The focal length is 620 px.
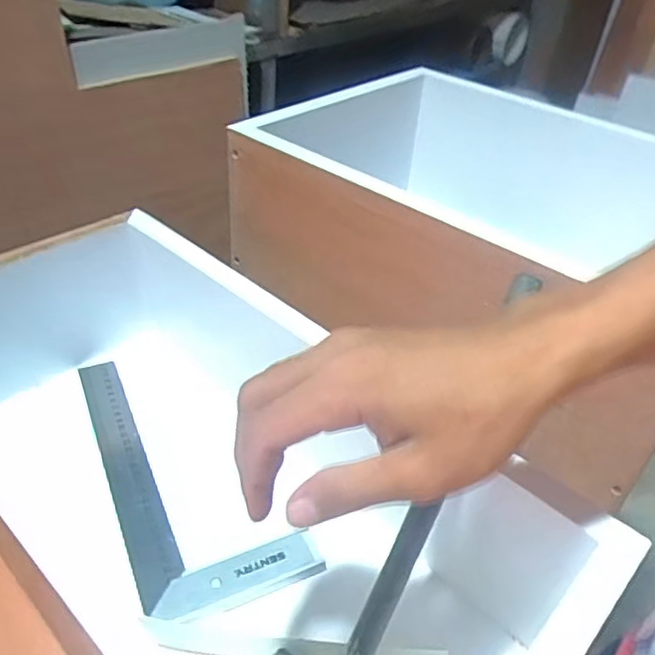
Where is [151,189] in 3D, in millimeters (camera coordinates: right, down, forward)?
(-390, -305, 1370)

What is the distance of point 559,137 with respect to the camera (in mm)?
847

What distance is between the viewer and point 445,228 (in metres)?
0.516

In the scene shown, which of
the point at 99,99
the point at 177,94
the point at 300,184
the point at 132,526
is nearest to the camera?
the point at 132,526

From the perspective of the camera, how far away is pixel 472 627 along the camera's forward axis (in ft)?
1.495

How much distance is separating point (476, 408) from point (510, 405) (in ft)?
0.048

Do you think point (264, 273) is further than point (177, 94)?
No

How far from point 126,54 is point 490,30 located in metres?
1.586

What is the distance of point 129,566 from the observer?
47.9cm

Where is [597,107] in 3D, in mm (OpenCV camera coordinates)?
(753, -613, 1723)

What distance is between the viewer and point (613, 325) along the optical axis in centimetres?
26.6

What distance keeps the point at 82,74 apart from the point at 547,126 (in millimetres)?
870

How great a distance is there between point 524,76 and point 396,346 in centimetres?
259.9

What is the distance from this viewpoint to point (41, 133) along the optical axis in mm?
1130

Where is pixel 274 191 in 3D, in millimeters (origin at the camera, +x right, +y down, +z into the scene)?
(-57, -146, 664)

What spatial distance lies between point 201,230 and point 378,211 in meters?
1.003

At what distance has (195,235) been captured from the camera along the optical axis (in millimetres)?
1492

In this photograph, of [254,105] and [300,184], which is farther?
[254,105]

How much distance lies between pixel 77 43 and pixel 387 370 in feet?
3.969

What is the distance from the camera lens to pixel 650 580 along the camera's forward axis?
4.786 feet

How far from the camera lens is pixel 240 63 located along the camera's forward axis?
4.872 feet

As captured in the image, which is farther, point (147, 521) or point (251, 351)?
point (251, 351)

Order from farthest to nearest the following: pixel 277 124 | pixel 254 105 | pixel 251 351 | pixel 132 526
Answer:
pixel 254 105, pixel 251 351, pixel 277 124, pixel 132 526
